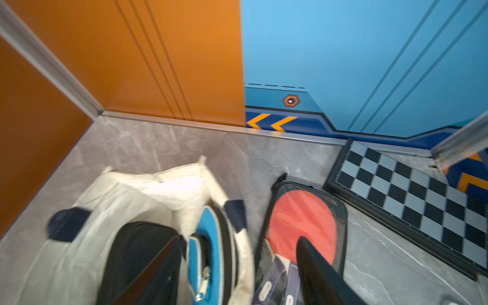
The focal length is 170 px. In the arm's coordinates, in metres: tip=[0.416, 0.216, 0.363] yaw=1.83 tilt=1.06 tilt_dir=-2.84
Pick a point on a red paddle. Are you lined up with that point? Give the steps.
Red paddle: pixel (300, 219)
Going straight down, the gripper lands at: (248, 261)
Gap right in the image: about 0.118 m
Gap up in the image: about 0.090 m
Image right, in the arm's axes = (cos(yaw), sin(yaw)) = (cos(1.83), sin(1.83)) = (-0.256, 0.967)
Image up, in the arm's axes = (-sin(yaw), cos(yaw)) = (-0.967, -0.256)
Move = gap right * image right + gap up * image up = 0.118 * (-0.256, 0.967) + 0.090 * (-0.967, -0.256) = (-0.117, 0.091) m
New position = tip + move = (0.416, 0.216) + (-0.117, 0.091) = (0.299, 0.307) m
Distance to move = sqrt((-0.117)^2 + 0.091^2) = 0.148 m
Lined up (within 0.02 m)? 0.148 >= 0.02, so no
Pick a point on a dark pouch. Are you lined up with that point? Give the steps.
Dark pouch: pixel (131, 251)
Going straight down, the gripper lands at: (248, 261)
Gap right in the image: about -0.196 m
Gap up in the image: about 0.018 m
Image right, in the arm's axes = (cos(yaw), sin(yaw)) = (cos(1.83), sin(1.83)) = (-0.256, 0.967)
Image up, in the arm's axes = (-sin(yaw), cos(yaw)) = (-0.967, -0.256)
Move = gap right * image right + gap up * image up = -0.196 * (-0.256, 0.967) + 0.018 * (-0.967, -0.256) = (0.033, -0.194) m
New position = tip + move = (0.416, 0.216) + (0.033, -0.194) = (0.449, 0.022) m
Distance to move = sqrt(0.033^2 + (-0.194)^2) = 0.197 m
Lined up (within 0.02 m)? 0.197 >= 0.02, so no
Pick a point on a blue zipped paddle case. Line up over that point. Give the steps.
Blue zipped paddle case: pixel (208, 230)
Going straight down, the gripper lands at: (248, 261)
Gap right in the image: about -0.069 m
Gap up in the image: about 0.046 m
Image right, in the arm's axes = (cos(yaw), sin(yaw)) = (cos(1.83), sin(1.83)) = (-0.256, 0.967)
Image up, in the arm's axes = (-sin(yaw), cos(yaw)) = (-0.967, -0.256)
Move = gap right * image right + gap up * image up = -0.069 * (-0.256, 0.967) + 0.046 * (-0.967, -0.256) = (-0.027, -0.078) m
New position = tip + move = (0.416, 0.216) + (-0.027, -0.078) = (0.389, 0.138) m
Distance to move = sqrt((-0.027)^2 + (-0.078)^2) = 0.083 m
Lined up before moving (within 0.02 m)? 0.083 >= 0.02, so no
